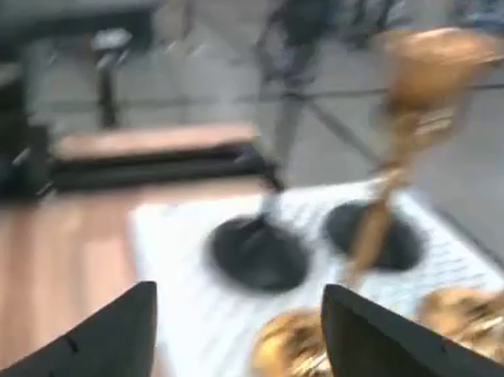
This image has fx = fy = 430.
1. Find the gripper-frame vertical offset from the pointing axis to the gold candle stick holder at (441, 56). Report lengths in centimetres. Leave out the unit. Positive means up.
+5.9
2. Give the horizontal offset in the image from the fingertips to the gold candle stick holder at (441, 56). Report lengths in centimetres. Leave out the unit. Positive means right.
+5.4
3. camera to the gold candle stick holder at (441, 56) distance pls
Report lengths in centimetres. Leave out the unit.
11.5
